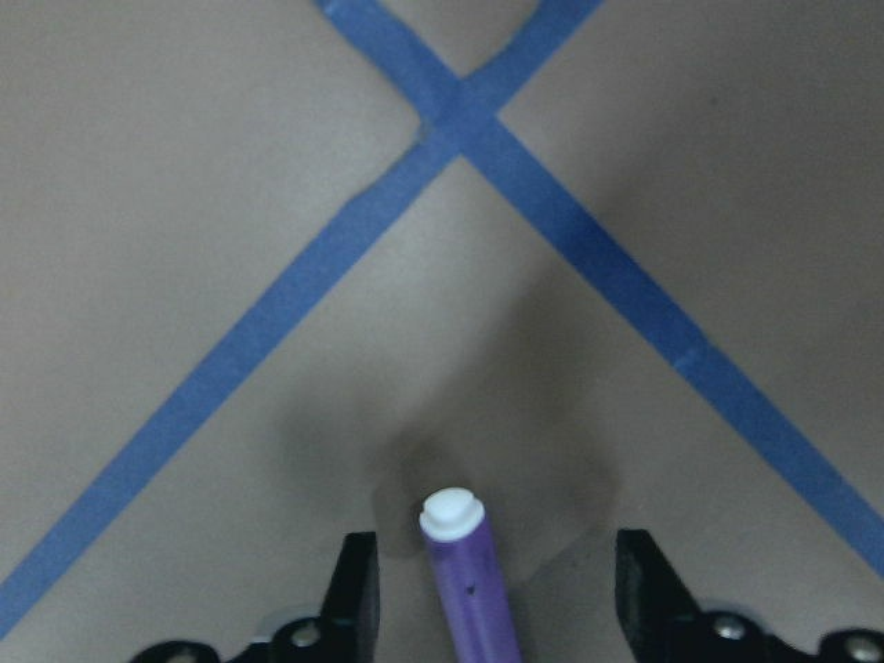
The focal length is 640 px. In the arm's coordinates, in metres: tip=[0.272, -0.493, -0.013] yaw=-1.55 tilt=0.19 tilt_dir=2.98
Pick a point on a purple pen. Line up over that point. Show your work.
Purple pen: at (456, 525)
Where the gripper would land: (495, 563)
Offset right in the picture: about -0.009 m
Offset up in the picture: about 0.017 m
Picture right, in the arm's axes = (cos(yaw), sin(yaw)) = (cos(-1.55), sin(-1.55)) = (0.021, -1.000)
Picture up, in the arm's axes = (-sin(yaw), cos(yaw)) = (1.000, 0.021)
Move = offset right * picture right + offset up * picture up = -0.009 * (0.021, -1.000) + 0.017 * (1.000, 0.021) = (0.017, 0.009) m
New position = tip + move = (0.272, -0.493) + (0.017, 0.009) = (0.289, -0.484) m
Distance to move = sqrt(0.017^2 + 0.009^2) = 0.019 m
Lined up before the move (within 0.02 m)? 0.019 < 0.02, so yes
